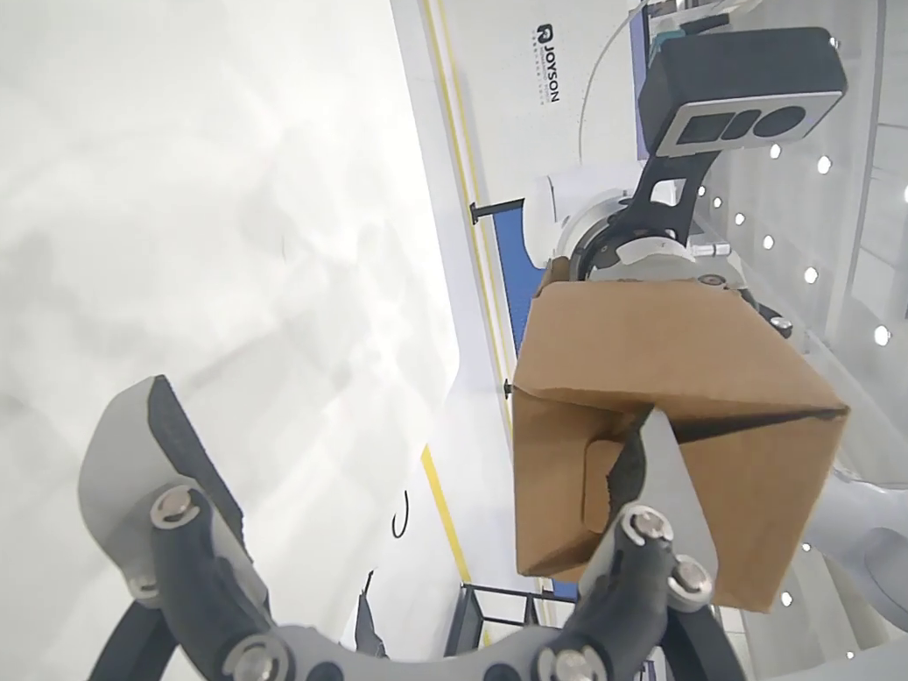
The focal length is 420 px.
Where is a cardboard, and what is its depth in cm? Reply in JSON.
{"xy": [604, 351], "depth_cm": 13.4}
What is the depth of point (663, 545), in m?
0.080
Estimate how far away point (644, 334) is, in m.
0.138
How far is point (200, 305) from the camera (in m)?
0.230
